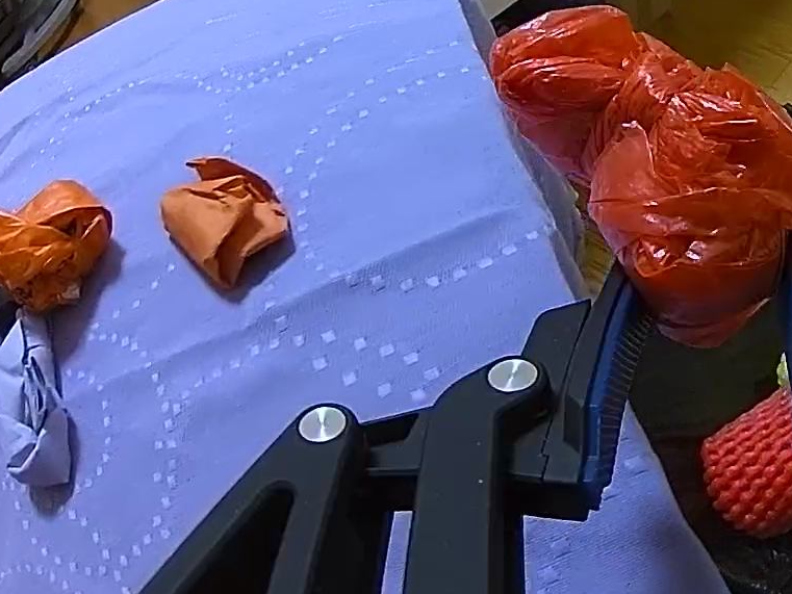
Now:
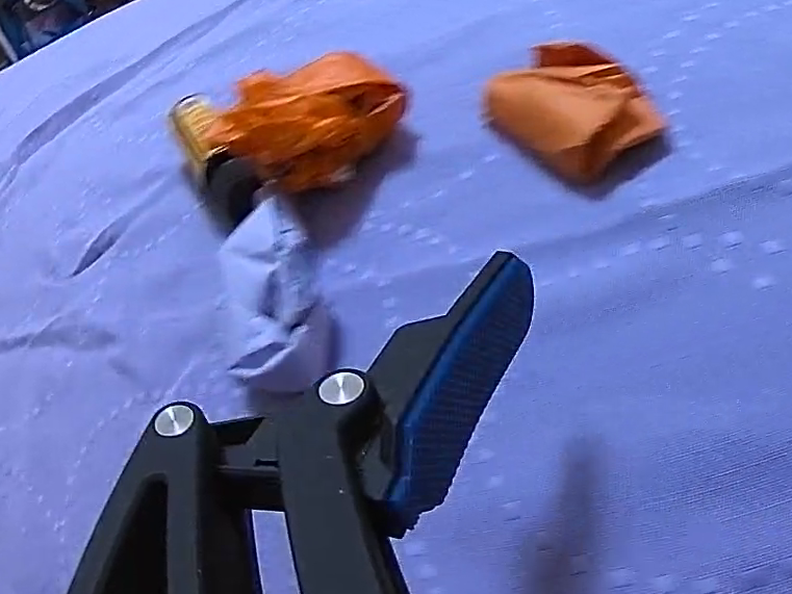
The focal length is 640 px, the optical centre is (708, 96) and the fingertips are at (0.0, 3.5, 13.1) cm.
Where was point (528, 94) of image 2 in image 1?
[182, 208]
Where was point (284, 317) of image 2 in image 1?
[33, 422]
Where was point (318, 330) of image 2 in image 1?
[57, 431]
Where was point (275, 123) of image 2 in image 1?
[9, 254]
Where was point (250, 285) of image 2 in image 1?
[10, 396]
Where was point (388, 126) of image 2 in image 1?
[100, 245]
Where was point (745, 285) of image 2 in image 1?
[337, 382]
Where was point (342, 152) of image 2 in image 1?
[64, 274]
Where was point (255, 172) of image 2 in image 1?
[10, 296]
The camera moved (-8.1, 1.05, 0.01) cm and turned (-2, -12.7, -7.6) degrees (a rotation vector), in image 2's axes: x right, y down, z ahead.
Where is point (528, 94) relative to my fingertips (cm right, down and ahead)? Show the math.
Match in image 1: (182, 208)
Lens distortion: too large to triangulate
Depth: about 18.5 cm
Right of the camera: about -5.4 cm
Down from the camera: about -0.1 cm
Offset = (right, down, depth) - fingertips = (-5.4, -0.1, 18.5) - (0.0, 3.5, 13.1) = (-5.4, -3.6, 5.4) cm
Between the fingers? no
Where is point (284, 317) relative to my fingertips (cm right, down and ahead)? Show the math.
Match in image 1: (33, 422)
Lens distortion: too large to triangulate
Depth: about 13.3 cm
Right of the camera: about -11.1 cm
Down from the camera: about 5.8 cm
Offset = (right, down, depth) - fingertips = (-11.1, 5.8, 13.3) - (0.0, 3.5, 13.1) = (-11.1, 2.3, 0.2) cm
Between the fingers? no
